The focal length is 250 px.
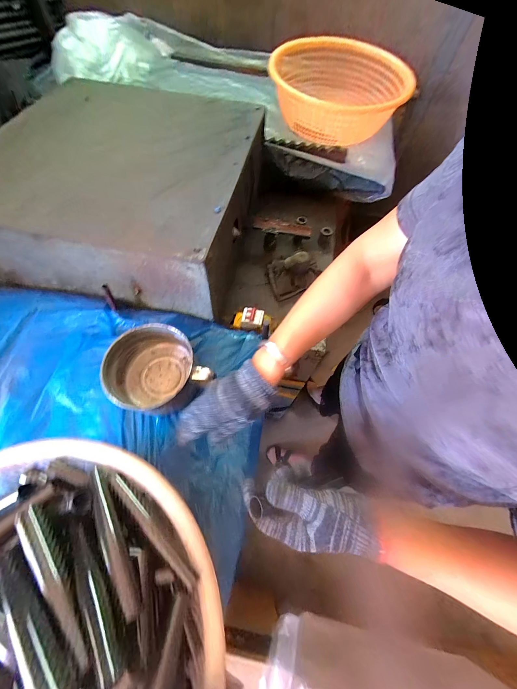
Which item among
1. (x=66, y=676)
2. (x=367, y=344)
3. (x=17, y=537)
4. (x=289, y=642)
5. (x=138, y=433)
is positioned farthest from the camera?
(x=289, y=642)

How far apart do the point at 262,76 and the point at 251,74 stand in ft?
0.163

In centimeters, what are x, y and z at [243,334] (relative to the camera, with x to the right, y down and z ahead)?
(-3.1, -2.1, 52.7)

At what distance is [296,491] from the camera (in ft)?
0.900

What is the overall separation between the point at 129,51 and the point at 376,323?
118.2cm

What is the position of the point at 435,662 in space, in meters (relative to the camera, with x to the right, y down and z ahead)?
(0.462, 0.829, 0.665)

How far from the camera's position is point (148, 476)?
1.010 ft

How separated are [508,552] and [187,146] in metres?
0.778

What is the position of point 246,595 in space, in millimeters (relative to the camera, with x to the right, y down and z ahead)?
(-41, 848, 861)

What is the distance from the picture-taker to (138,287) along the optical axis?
0.498m

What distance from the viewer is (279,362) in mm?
329

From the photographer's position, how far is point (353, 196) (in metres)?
0.776

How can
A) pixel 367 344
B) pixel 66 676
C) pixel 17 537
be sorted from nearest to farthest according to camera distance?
1. pixel 66 676
2. pixel 17 537
3. pixel 367 344

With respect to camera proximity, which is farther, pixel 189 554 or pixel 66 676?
pixel 189 554

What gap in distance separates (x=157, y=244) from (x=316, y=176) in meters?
0.586

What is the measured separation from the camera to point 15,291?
1.749 feet

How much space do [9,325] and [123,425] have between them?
0.319 meters

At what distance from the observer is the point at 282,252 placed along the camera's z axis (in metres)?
0.746

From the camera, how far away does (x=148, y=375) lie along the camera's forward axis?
460mm

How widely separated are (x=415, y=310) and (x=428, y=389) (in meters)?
0.079

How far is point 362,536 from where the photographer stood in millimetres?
252

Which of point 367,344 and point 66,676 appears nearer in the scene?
point 66,676

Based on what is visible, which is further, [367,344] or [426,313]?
[367,344]
